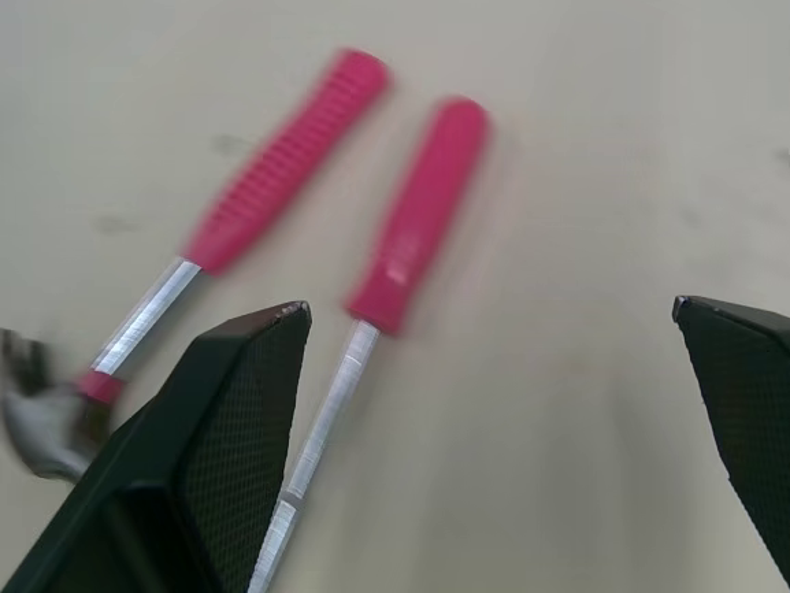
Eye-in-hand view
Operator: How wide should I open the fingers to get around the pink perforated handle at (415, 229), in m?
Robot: I'd say 0.018 metres.
